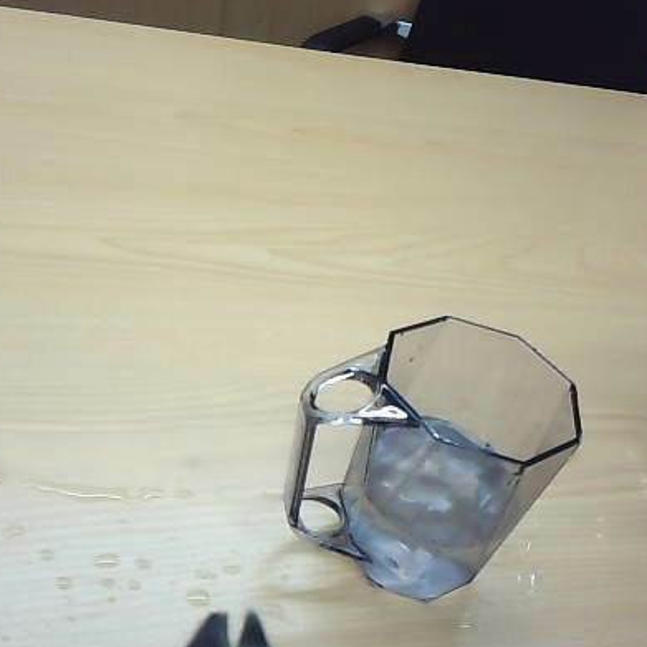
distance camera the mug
Close to 26.2 cm.
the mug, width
It's about 9.2 cm across.
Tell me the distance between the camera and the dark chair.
137.1 cm or so.
